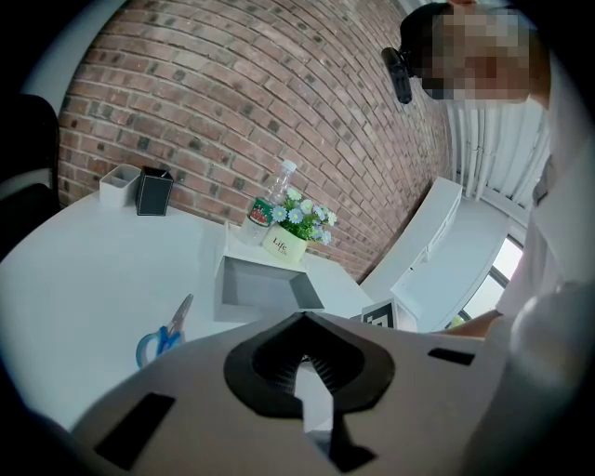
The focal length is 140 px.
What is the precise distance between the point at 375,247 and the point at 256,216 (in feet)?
3.726

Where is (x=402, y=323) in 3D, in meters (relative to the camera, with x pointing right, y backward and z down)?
(0.125, -0.134, 0.103)

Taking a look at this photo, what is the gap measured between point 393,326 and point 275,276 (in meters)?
0.314

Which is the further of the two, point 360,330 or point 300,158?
point 300,158

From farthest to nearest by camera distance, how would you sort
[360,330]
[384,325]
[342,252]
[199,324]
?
[342,252] > [199,324] > [384,325] > [360,330]

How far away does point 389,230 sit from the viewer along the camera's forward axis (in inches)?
43.49

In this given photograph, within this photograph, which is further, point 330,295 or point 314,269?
point 314,269

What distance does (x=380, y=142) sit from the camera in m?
0.599

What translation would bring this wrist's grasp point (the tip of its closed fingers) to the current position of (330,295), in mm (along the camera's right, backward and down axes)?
(107, -398, 157)

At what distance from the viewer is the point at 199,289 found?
0.235m

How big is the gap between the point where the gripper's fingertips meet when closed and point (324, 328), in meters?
0.029

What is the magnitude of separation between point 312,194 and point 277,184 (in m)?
0.340

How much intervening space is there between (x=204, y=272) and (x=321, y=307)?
0.287 m

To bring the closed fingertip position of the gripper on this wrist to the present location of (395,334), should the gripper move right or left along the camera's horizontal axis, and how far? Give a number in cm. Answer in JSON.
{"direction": "right", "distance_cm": 4.4}

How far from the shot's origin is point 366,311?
0.628ft

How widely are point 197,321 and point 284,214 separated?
274 mm

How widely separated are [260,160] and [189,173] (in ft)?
0.821

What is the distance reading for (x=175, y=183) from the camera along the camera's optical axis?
35.8 centimetres

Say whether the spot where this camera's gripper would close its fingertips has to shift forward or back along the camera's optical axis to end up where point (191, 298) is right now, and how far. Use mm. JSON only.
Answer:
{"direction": "forward", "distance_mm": 98}

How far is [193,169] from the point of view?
0.367 metres

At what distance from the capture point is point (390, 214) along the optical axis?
99.1 cm

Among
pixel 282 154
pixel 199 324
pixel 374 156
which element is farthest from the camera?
pixel 374 156

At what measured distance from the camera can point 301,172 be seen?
540 millimetres

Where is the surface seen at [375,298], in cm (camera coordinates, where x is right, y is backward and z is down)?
(68.5, -114.1, 54.1)

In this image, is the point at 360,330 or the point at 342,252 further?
the point at 342,252

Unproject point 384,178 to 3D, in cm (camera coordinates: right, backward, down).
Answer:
(52.2, -75.2, -38.7)

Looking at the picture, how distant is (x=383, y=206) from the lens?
2.934 feet
